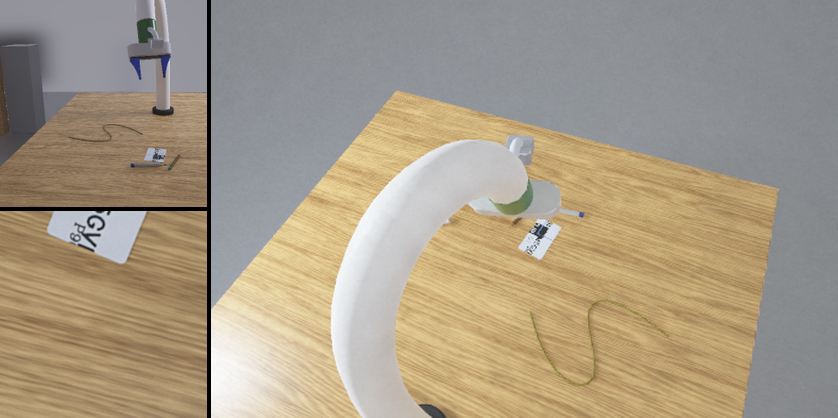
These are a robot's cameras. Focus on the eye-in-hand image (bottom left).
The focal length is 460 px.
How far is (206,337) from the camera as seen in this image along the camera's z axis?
303 millimetres

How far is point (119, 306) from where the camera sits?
30.0cm

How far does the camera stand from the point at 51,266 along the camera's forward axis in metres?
0.30

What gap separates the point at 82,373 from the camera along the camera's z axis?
30.6 cm

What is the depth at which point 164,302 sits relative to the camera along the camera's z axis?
30.0 centimetres
